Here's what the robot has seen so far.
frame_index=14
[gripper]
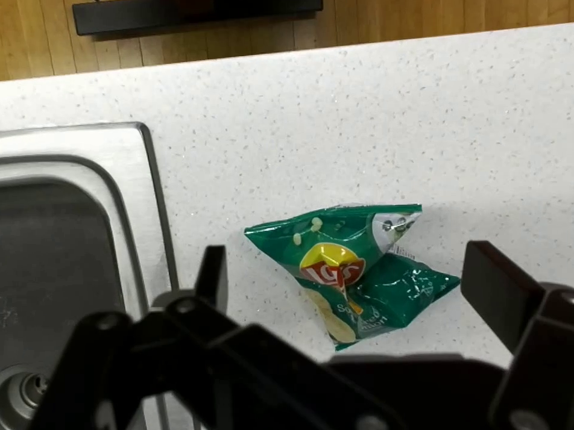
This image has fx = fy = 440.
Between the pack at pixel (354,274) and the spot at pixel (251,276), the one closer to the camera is the pack at pixel (354,274).
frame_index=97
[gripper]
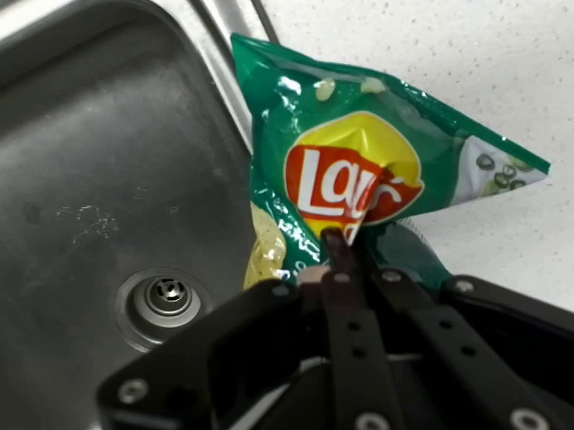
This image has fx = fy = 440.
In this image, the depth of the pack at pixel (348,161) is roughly one hundred forty-eight millimetres.
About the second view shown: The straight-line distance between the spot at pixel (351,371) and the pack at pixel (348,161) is eighty-two millimetres.
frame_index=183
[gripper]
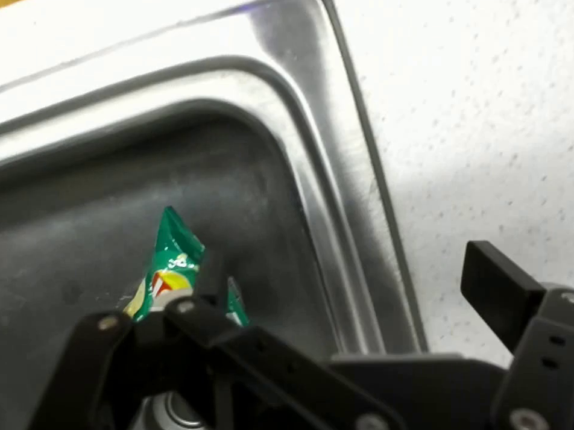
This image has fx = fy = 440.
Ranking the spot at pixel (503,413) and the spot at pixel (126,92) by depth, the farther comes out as the spot at pixel (126,92).
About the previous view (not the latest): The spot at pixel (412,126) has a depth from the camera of one hundred forty-eight millimetres.
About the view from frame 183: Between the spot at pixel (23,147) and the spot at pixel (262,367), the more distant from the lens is the spot at pixel (23,147).
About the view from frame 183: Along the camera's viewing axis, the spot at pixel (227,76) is two hundred fifty-one millimetres out.
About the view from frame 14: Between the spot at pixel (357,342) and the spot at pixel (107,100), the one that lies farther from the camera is the spot at pixel (357,342).
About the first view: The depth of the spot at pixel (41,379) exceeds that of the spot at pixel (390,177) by one hundred ninety-two millimetres.
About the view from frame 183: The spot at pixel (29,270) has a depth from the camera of four hundred three millimetres.
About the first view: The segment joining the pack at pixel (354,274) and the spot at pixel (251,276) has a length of one hundred eight millimetres.
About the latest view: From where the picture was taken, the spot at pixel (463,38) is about two hundred forty-seven millimetres away.
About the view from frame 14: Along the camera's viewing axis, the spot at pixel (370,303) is three hundred forty-six millimetres out.
